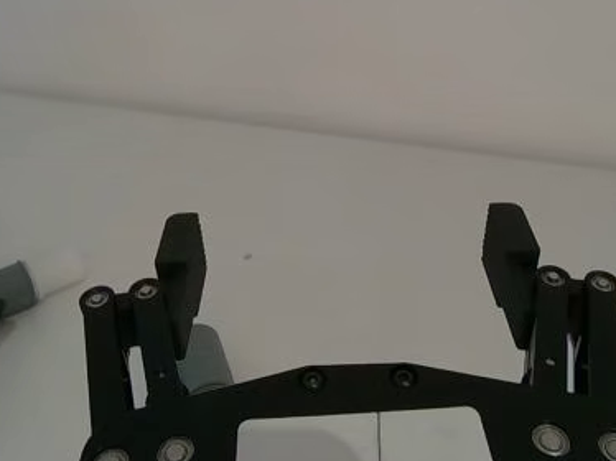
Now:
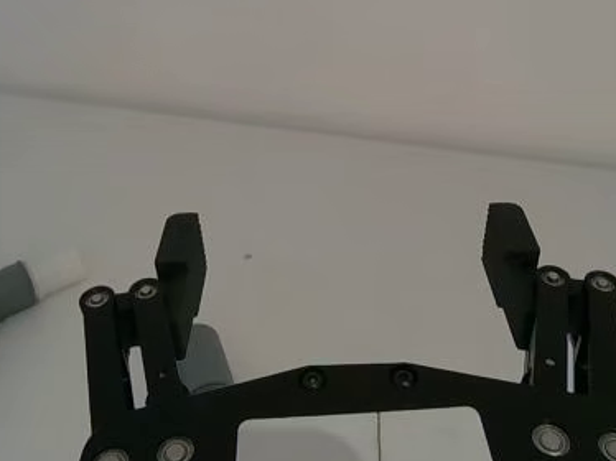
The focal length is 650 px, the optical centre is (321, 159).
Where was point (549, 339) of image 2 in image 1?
on the gripper
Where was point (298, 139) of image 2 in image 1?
[300, 138]
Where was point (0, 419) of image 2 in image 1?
[2, 418]
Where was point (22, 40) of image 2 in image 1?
[23, 39]
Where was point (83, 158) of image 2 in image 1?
[84, 157]
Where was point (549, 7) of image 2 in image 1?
[551, 7]
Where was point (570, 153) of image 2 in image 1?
[571, 154]
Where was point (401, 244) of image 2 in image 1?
[402, 244]
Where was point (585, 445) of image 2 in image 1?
on the gripper
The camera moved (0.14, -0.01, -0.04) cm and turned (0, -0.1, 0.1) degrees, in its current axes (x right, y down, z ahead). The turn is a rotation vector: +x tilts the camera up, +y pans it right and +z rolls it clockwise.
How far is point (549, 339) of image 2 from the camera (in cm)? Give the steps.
In image 1: it moves with the camera, so can't triangulate
Estimated depth ≈ 13.7 cm
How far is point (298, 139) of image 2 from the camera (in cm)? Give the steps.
In image 1: (300, 138)
Lens distortion: small
With the camera's turn undone = (300, 138) rotated by (0, 0.1, -0.1) degrees = (301, 138)
Parallax in x = 301 - 298 = 3 px, too small to triangulate
Estimated depth ≈ 48.4 cm
